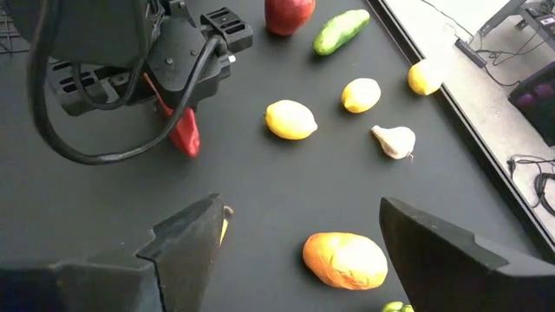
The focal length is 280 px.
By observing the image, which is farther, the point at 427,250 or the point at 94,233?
the point at 94,233

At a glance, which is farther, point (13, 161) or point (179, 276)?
point (13, 161)

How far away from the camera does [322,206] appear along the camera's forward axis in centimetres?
37.1

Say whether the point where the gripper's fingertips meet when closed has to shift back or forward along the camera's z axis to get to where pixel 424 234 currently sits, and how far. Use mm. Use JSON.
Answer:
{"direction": "back", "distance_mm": 30}

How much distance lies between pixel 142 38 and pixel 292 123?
236mm

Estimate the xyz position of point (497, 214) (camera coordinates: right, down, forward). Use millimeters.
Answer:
(348, 90, 444)

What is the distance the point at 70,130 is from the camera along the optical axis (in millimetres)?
328

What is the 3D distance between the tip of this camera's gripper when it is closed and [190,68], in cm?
15.6

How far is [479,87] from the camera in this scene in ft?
6.83

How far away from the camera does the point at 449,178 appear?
45.0 centimetres

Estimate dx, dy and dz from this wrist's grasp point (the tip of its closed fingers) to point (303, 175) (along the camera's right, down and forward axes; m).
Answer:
(0.022, 0.005, 0.274)

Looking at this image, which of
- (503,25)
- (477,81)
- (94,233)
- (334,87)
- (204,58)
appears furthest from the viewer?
(503,25)

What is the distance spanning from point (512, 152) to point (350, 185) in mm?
2066

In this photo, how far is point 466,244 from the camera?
69 millimetres

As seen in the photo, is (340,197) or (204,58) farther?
(340,197)

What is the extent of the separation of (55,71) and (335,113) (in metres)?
0.35

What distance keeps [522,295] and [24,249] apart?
0.37 metres

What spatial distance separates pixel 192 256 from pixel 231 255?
0.26 metres

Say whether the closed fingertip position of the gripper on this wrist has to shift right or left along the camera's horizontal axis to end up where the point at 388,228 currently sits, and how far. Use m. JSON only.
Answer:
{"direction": "right", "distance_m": 0.028}

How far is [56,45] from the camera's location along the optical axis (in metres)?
0.14

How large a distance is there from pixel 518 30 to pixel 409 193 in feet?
10.51

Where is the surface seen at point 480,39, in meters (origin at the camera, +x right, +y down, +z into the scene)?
(1.720, -1.012, 2.372)

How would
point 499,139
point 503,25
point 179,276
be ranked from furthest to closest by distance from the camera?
point 503,25
point 499,139
point 179,276

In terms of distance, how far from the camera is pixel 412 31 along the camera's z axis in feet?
7.15

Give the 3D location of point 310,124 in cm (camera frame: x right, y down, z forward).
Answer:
(4.1, -4.5, 37.5)

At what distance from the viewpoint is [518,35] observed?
2542 mm

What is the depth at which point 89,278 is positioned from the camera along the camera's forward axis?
0.04 metres
